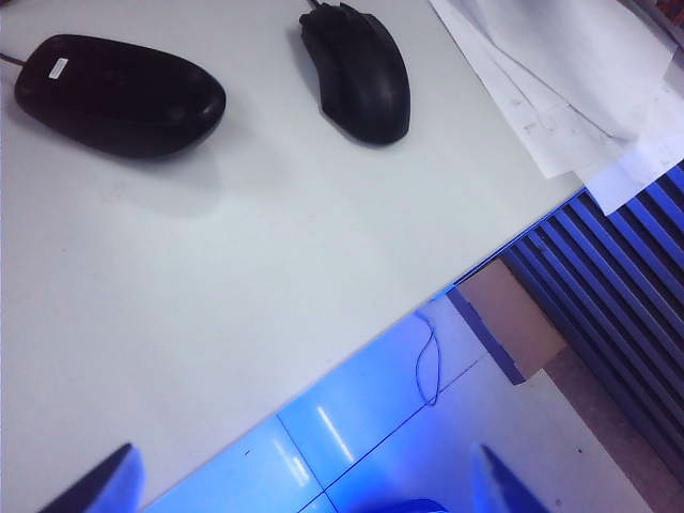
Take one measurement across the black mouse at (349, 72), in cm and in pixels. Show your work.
True size ≈ 6.0 cm
Edges: (320, 81), (401, 58)
Size in the image = √((401 − 320)² + (81 − 58)²) = 84 px
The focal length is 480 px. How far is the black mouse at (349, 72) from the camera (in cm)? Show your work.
Distance from the camera = focal length × true size / size in the image = 480 × 6.0 / 84 = 34.3 cm
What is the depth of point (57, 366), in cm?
22.6
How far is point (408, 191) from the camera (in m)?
0.333
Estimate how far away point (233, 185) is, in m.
0.293
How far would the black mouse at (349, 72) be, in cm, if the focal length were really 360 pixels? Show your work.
Distance from the camera = focal length × true size / size in the image = 360 × 6.0 / 84 = 25.7 cm
